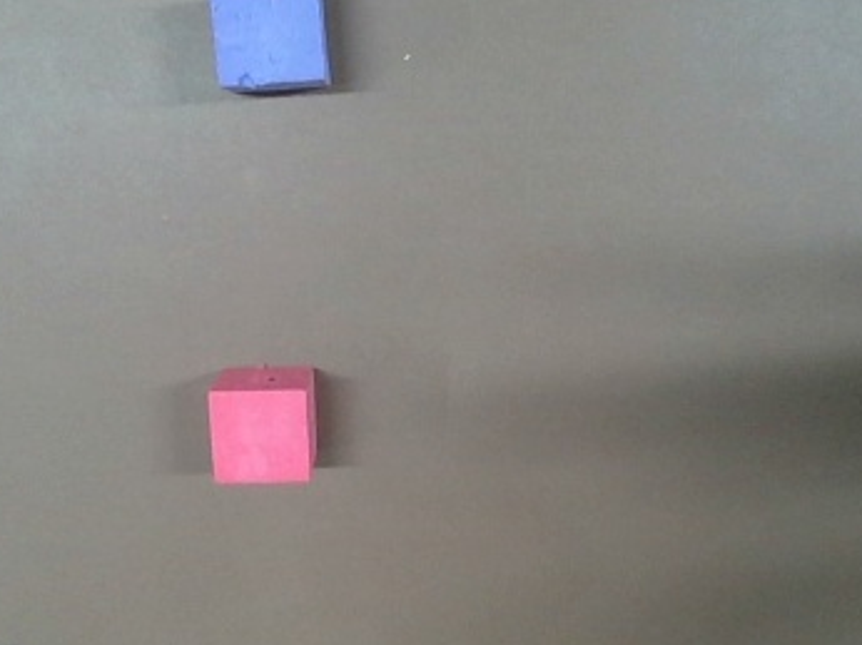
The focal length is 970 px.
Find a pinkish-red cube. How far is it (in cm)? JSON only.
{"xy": [260, 424], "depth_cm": 58.7}
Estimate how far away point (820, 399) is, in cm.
64.1
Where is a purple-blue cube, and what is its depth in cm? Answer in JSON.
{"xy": [270, 31], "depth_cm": 53.8}
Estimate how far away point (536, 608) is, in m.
0.673
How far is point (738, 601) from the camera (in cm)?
67.1
